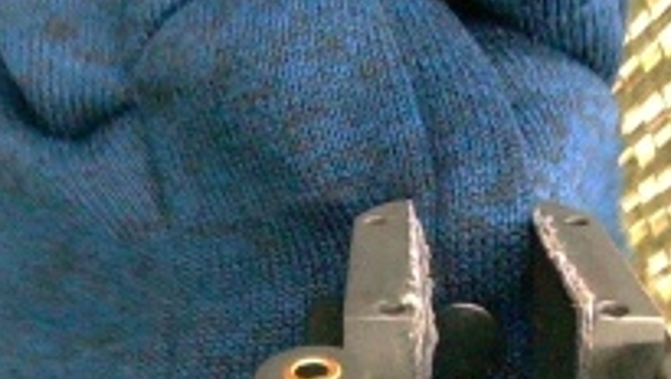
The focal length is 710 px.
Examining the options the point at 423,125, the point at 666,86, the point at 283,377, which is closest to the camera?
the point at 283,377

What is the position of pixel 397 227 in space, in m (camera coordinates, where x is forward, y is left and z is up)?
(0.094, -0.009, -0.005)

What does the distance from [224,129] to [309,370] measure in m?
0.053

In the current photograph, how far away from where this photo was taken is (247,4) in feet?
0.410

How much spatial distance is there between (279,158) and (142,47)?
3.9cm

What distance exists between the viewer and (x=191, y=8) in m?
0.128

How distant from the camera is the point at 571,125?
122 millimetres

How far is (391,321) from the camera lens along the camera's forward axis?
0.247 feet

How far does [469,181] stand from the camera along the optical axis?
0.105 meters

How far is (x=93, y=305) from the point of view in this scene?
120 millimetres

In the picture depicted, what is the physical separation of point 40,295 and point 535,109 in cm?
9.1

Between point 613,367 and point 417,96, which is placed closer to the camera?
point 613,367

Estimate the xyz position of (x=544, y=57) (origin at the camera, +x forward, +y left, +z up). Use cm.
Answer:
(12.9, -3.9, 2.4)

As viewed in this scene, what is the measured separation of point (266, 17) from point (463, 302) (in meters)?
0.058

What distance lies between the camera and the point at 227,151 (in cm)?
11.4

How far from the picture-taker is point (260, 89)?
0.113 meters

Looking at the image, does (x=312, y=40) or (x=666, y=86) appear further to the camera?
(x=666, y=86)

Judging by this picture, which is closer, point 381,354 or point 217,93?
point 381,354

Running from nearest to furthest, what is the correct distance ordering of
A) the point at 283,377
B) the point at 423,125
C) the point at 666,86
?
the point at 283,377 < the point at 423,125 < the point at 666,86

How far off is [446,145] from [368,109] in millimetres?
13

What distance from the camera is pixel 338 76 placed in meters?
0.113

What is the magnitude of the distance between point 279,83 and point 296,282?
3.1 cm

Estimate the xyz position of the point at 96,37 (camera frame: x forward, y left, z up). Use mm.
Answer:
(130, 42, 27)
